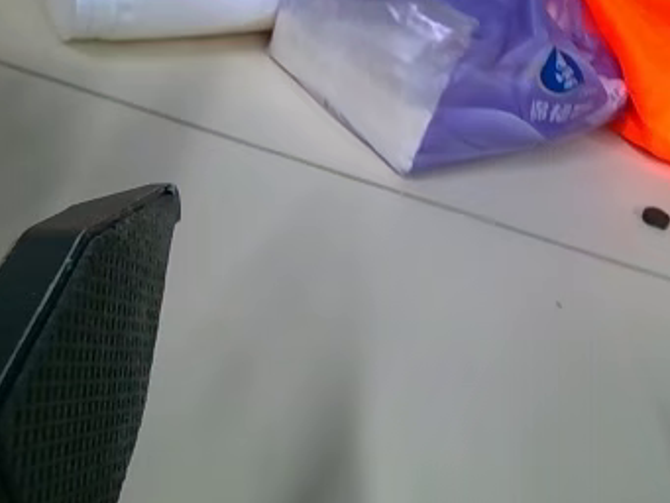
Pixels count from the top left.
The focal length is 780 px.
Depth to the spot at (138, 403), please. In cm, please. 8.7 cm
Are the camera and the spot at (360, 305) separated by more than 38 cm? No
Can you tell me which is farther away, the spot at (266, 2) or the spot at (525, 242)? The spot at (266, 2)
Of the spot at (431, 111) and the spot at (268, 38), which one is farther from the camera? The spot at (268, 38)
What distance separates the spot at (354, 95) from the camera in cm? 25.0 cm
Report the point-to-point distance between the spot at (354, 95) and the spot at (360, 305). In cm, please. 8.5 cm
